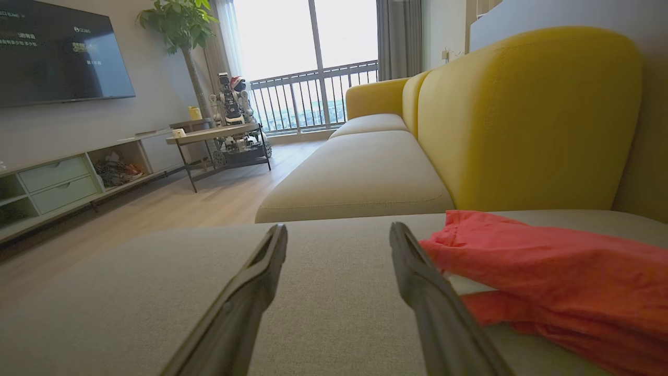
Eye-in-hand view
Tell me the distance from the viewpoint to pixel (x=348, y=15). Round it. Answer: 123 inches.
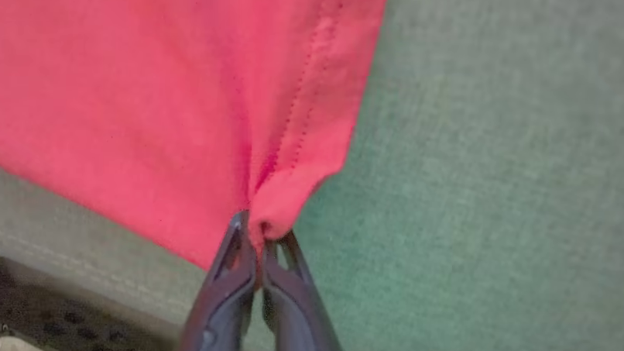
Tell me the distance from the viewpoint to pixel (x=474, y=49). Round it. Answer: 5 inches.
